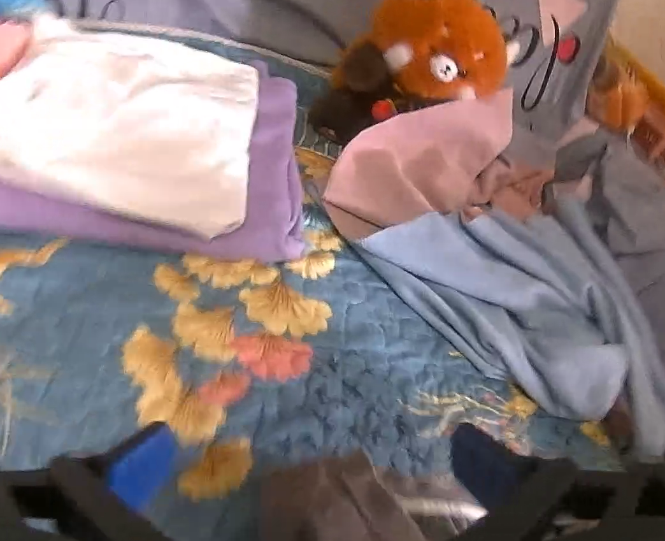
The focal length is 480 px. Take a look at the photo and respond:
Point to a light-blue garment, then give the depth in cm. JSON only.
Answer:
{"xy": [511, 303], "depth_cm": 38.6}

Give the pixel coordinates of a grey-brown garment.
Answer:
(332, 507)

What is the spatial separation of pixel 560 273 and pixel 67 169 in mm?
427

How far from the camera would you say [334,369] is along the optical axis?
29.8 centimetres

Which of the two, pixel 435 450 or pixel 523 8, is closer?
pixel 435 450

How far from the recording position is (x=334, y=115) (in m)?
0.47

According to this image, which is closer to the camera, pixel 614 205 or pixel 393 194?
pixel 393 194

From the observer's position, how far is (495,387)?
14.27 inches

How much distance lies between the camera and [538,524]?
66 mm

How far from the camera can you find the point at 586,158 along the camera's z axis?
0.60 m

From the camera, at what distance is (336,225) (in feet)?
1.24

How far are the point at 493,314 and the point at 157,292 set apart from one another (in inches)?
10.29

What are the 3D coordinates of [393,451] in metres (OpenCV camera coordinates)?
(0.039, 0.112, 0.278)

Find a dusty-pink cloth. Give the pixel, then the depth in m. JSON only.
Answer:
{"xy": [421, 163], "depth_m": 0.471}

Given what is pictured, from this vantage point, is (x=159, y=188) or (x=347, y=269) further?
(x=347, y=269)

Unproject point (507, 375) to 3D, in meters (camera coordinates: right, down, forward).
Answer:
(0.145, 0.083, 0.365)

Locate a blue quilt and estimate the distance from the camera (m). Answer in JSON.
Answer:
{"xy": [14, 341], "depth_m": 0.209}

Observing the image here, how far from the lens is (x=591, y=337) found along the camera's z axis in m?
0.39

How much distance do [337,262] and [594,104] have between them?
522 millimetres

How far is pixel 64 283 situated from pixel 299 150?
26.1 centimetres

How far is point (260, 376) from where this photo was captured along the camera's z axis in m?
0.27

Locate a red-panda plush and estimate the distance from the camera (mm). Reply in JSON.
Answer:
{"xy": [434, 48], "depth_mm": 410}
